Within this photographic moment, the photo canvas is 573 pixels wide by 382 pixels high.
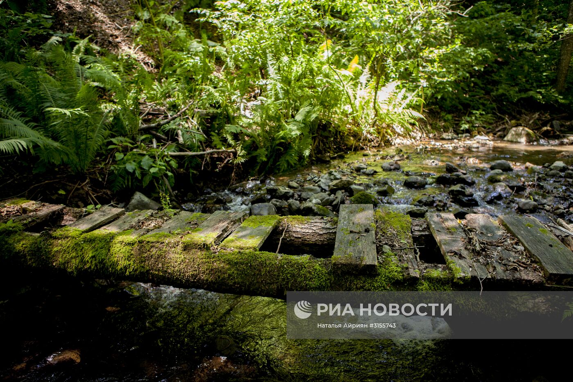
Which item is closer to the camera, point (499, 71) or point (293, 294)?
point (293, 294)

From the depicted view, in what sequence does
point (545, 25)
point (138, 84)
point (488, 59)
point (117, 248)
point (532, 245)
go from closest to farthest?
point (532, 245)
point (117, 248)
point (138, 84)
point (545, 25)
point (488, 59)

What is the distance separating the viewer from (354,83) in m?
7.20

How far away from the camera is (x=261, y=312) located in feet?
8.04

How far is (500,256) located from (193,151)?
402 cm

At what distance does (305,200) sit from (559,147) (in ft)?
22.5

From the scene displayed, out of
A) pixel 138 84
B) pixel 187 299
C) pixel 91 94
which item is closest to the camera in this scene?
pixel 187 299

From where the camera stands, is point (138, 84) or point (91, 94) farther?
point (138, 84)

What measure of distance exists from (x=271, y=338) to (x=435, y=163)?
5.04m

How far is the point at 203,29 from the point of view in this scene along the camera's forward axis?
8.70 m

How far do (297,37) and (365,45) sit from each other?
1.68m

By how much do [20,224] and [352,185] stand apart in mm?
3720

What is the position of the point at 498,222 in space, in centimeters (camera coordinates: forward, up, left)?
(220, -22, -148)

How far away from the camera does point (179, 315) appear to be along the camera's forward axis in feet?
7.89

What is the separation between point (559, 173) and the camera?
4.98 m

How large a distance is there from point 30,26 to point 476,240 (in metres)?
7.30

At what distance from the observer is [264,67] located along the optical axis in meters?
5.98

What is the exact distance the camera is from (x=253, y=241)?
205 centimetres

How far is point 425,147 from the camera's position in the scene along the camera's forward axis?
746 cm

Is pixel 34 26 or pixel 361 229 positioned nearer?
pixel 361 229

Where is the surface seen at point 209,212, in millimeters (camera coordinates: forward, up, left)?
(4059, -280, 997)

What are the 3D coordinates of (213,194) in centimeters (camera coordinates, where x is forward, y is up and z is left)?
(468, -5, 109)

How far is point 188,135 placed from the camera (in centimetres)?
464
